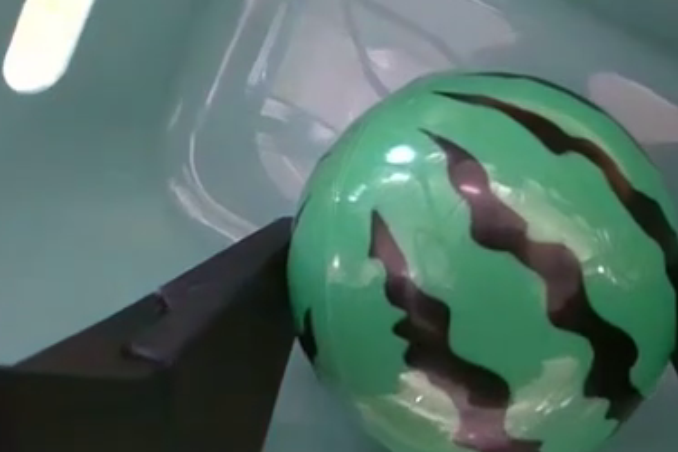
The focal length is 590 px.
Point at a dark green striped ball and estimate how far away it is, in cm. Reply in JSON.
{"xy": [487, 266], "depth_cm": 7.5}
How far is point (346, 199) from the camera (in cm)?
8.1
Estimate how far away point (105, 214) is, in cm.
14.4
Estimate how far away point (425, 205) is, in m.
0.077
